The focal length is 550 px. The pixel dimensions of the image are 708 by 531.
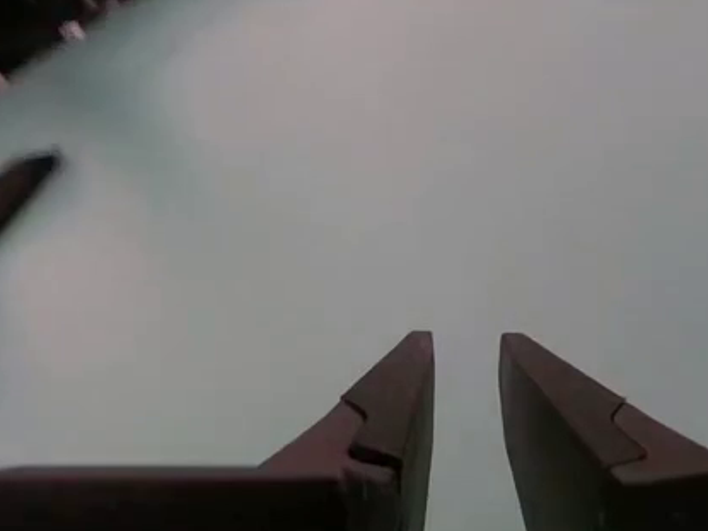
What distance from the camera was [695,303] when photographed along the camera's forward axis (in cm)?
15.7

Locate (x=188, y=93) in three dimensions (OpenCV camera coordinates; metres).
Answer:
(-0.129, -0.136, 0.448)

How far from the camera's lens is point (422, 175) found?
261mm

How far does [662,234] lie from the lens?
0.18 meters

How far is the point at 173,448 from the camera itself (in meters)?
0.22

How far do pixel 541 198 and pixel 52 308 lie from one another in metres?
0.27

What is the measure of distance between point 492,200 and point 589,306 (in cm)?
7.0

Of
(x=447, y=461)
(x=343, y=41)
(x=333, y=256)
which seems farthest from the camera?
(x=343, y=41)

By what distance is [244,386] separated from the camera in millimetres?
223

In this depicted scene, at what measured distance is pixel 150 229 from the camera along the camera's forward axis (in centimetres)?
33.6

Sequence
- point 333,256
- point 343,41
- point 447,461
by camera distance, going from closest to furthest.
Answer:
point 447,461, point 333,256, point 343,41

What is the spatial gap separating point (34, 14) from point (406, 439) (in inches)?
26.34

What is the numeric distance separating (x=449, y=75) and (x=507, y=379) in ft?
0.83

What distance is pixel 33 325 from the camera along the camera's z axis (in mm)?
325

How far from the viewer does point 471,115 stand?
0.27 m

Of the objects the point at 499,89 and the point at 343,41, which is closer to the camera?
the point at 499,89

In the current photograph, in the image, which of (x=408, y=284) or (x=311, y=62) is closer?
(x=408, y=284)

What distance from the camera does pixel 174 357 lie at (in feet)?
0.83

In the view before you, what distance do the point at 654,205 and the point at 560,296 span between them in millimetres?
50

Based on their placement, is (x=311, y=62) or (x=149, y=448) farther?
(x=311, y=62)

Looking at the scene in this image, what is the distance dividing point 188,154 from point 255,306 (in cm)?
16.9

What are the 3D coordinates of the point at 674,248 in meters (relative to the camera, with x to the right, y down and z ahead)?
(0.107, -0.006, 0.173)

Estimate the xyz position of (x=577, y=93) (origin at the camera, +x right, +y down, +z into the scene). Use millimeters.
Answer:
(106, -82, 249)
